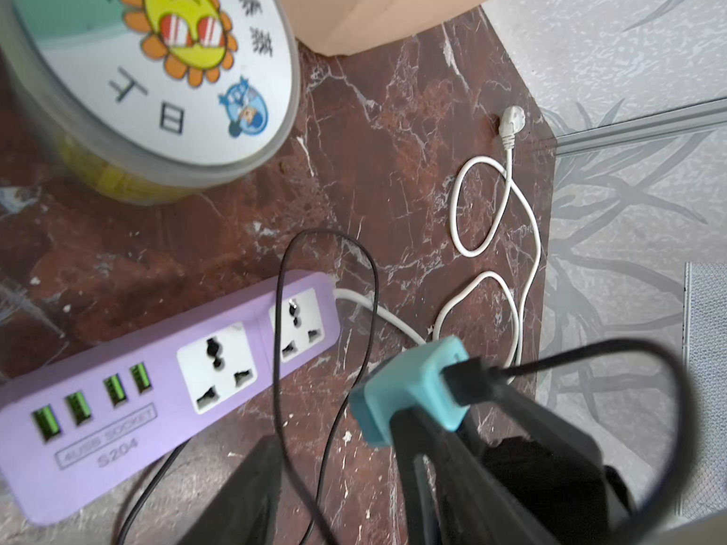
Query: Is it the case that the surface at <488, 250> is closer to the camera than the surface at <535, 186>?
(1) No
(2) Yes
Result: (2) Yes
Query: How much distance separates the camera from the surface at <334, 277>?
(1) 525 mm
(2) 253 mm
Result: (2) 253 mm
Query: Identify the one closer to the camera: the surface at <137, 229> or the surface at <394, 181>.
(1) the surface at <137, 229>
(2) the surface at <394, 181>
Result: (1) the surface at <137, 229>
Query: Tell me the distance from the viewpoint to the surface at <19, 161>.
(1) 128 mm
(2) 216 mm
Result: (1) 128 mm
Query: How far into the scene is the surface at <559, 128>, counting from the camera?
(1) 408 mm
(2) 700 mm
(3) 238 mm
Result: (2) 700 mm
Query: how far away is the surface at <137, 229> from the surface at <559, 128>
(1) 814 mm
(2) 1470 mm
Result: (1) 814 mm
